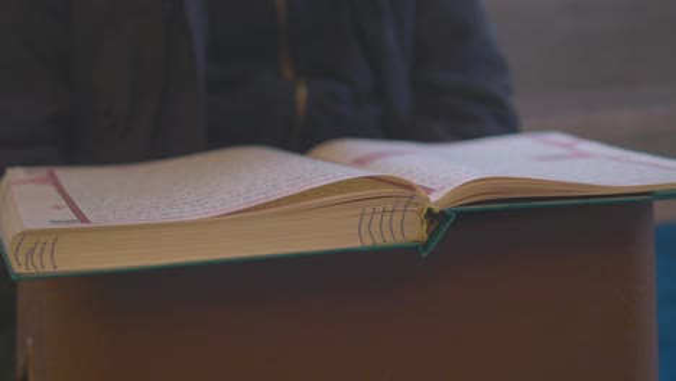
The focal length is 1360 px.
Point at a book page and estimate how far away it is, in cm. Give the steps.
Location: (166, 188)
Endpoints: (16, 199), (371, 173)
Apparent size = sqrt((371 - 16)**2 + (199 - 173)**2) = 356 px
Actual size ~ 15.5 cm
Distance from the camera = focal length * actual size / apparent size = 1360 * 15.5 / 356 = 59.2 cm
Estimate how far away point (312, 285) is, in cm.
55.7
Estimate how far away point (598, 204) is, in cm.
57.3
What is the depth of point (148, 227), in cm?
51.9
